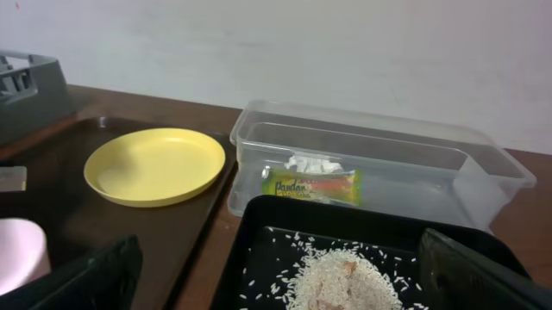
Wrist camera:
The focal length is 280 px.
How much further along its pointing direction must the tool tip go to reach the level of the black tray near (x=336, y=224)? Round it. 0.18 m or so.
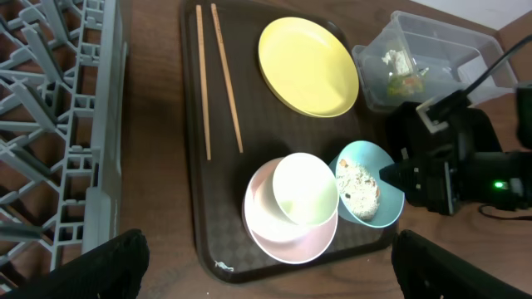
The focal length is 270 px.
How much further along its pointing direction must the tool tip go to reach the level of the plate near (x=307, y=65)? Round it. 0.40 m or so.
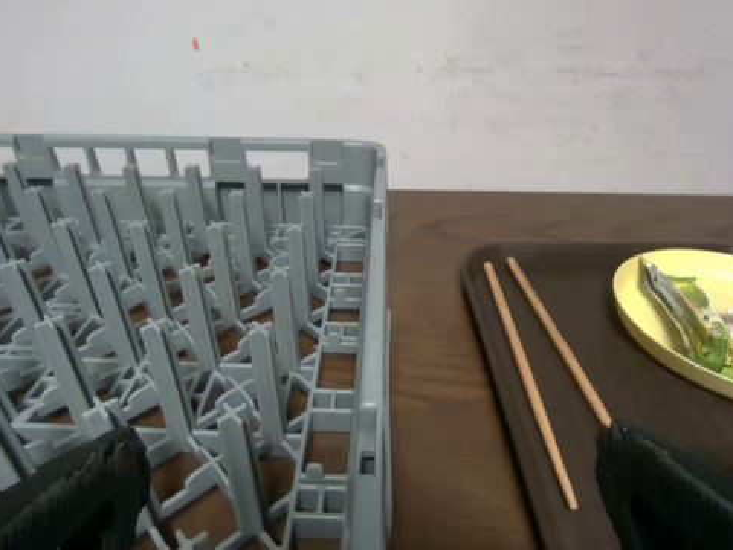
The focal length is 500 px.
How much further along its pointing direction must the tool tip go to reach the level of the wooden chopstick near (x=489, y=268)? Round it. 0.33 m or so.
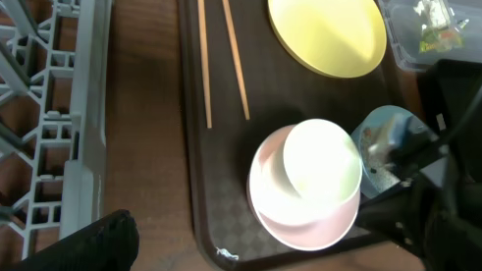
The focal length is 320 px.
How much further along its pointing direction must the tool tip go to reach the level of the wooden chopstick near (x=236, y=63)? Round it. 0.29 m or so.
